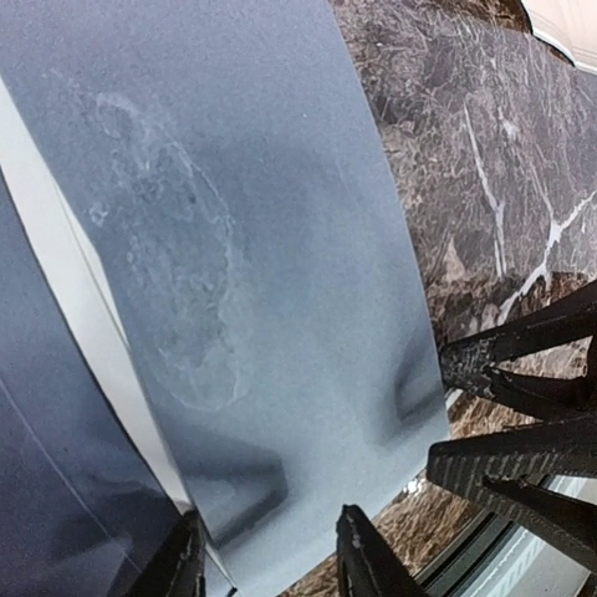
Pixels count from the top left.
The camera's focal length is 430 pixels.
Shove the envelope toward the thin white strip: does it go left or right in this picture?
left
If the image were flipped only top to bottom, which side of the thin white strip would the envelope be on, right or left?
right
